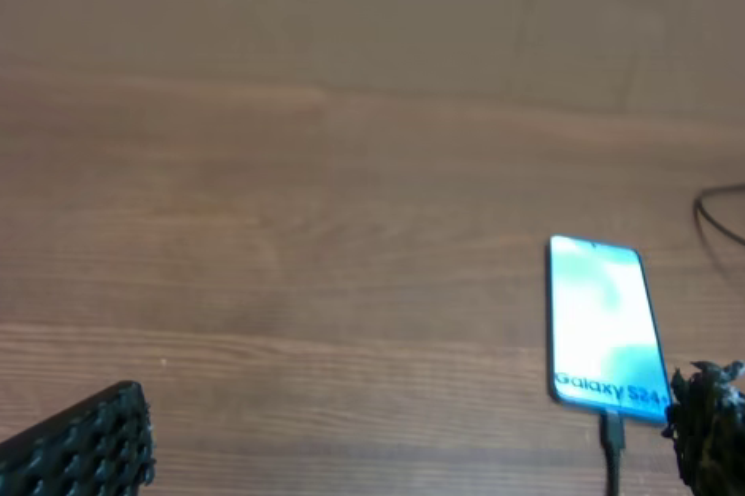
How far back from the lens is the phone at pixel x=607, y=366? Roughly 335 mm.
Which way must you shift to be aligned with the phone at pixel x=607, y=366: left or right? Hmm, right.
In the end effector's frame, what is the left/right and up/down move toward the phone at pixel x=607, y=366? It's 137 mm right and 157 mm down in the gripper's frame.
